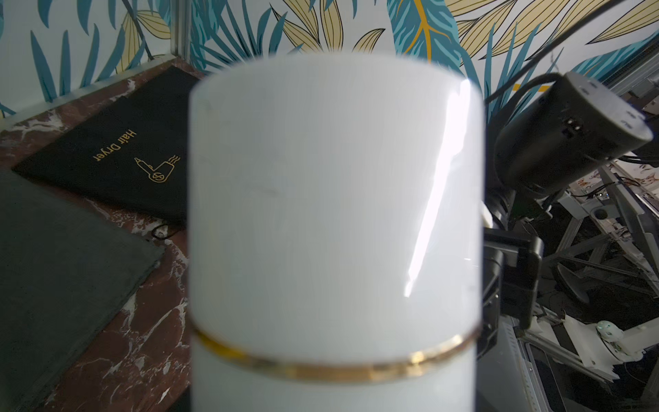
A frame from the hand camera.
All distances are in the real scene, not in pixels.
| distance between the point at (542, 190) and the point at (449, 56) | 562 millimeters |
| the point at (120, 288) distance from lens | 327 millimeters |
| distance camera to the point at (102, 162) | 399 millimeters |
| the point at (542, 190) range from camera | 164 millimeters |
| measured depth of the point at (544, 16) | 505 millimeters |
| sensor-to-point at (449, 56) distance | 583 millimeters |
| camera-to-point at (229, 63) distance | 705 millimeters |
